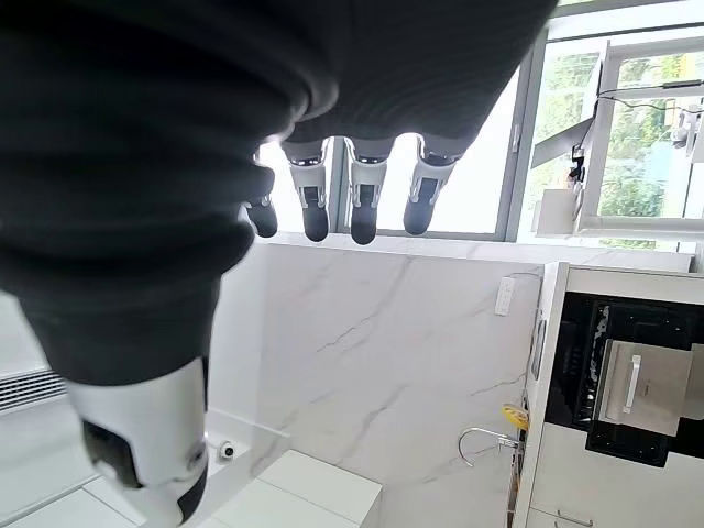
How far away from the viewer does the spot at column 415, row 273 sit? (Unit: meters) Around 1.839 m.
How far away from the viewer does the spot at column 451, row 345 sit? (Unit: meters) Around 1.868 m.
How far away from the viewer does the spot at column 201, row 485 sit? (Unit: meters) Around 0.092 m.
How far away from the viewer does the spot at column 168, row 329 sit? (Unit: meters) Around 0.064 m.
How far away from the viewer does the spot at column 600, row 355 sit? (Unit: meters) Around 1.195 m.
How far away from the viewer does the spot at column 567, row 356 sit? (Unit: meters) Around 1.264 m.
